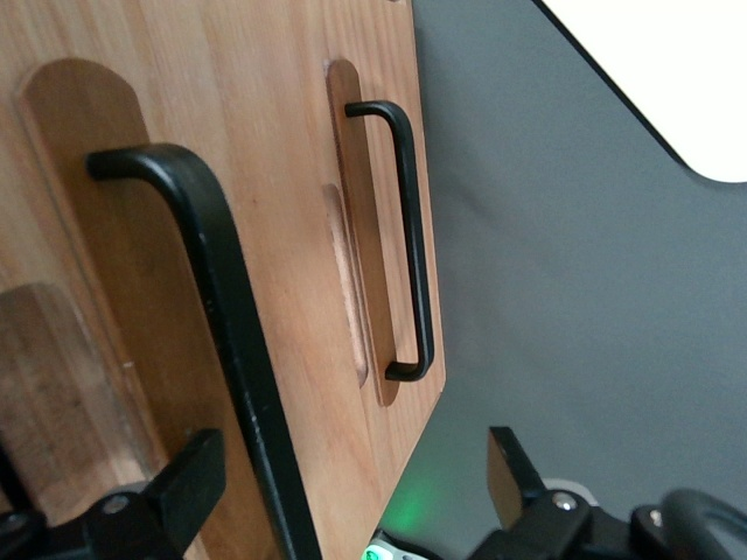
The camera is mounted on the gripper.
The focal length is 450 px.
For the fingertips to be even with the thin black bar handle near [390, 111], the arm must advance 9 centimetres.
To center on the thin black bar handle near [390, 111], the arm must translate right.
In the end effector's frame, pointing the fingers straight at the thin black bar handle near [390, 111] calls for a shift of 1 centimetre right and 13 centimetres up.
